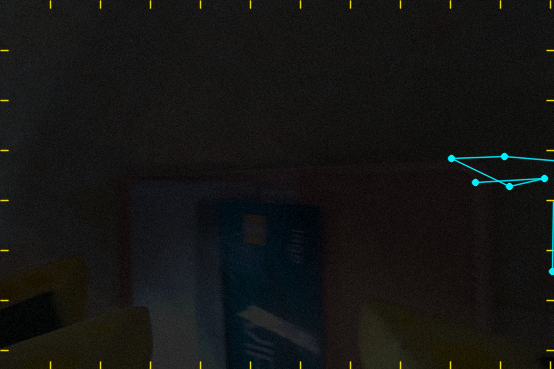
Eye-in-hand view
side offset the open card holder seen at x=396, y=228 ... Right by 4.6 cm
